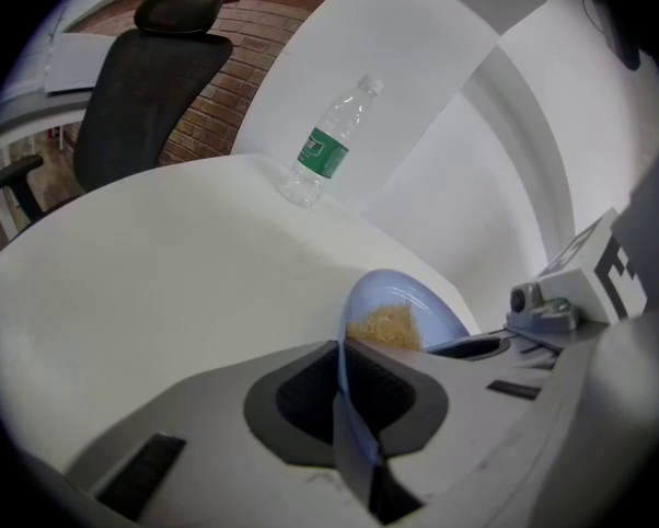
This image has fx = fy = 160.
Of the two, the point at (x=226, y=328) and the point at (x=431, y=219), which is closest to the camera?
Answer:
The point at (x=226, y=328)
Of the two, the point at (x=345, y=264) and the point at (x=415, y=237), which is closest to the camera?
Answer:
The point at (x=345, y=264)
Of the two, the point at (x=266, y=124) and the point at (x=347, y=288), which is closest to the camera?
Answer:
The point at (x=347, y=288)
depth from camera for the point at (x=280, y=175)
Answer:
13.8 inches
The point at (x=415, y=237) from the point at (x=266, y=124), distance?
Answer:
21.7 inches
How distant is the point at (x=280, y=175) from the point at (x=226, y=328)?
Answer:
14.1 inches
